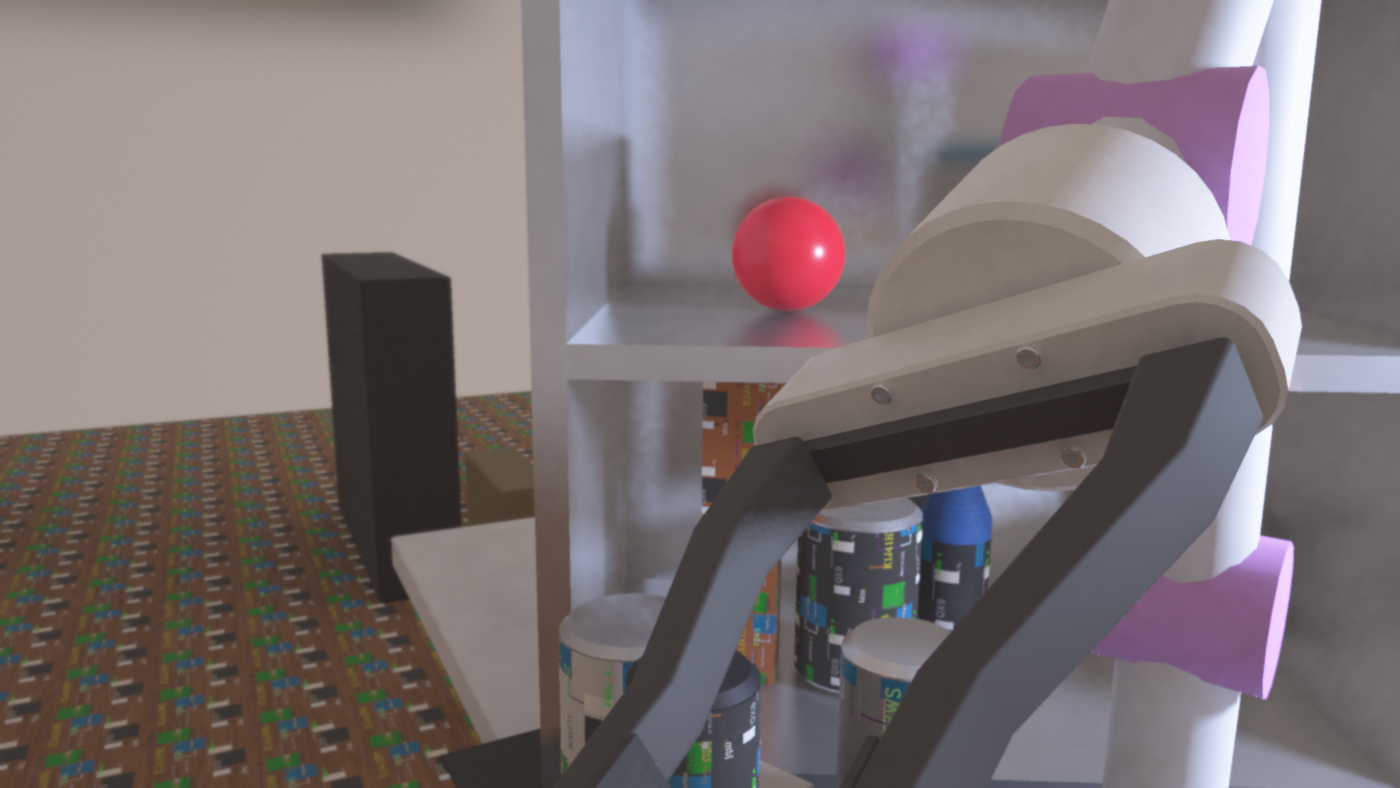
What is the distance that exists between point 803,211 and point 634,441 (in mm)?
253

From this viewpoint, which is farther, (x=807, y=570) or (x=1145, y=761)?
(x=807, y=570)

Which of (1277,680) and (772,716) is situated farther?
(1277,680)

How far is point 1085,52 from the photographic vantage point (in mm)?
695

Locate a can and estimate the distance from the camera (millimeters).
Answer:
(852, 580), 594 millimeters

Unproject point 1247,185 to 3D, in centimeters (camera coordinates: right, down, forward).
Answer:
(16.5, -6.3, 31.0)

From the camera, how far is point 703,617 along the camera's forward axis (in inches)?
7.26

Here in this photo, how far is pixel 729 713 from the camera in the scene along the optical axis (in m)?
0.38

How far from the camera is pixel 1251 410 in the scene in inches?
6.83

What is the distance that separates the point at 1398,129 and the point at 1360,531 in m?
0.22

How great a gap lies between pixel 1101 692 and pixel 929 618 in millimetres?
112

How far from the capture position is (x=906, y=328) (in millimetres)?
242

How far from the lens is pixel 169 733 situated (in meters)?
2.02

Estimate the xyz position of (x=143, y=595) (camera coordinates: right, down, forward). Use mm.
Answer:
(-1444, 523, 2669)

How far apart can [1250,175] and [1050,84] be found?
6.6cm

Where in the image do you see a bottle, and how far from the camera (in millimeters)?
(953, 555), 660 millimeters

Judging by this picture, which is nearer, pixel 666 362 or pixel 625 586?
pixel 666 362

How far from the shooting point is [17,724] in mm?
2049

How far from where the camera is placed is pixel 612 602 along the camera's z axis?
1.606 feet
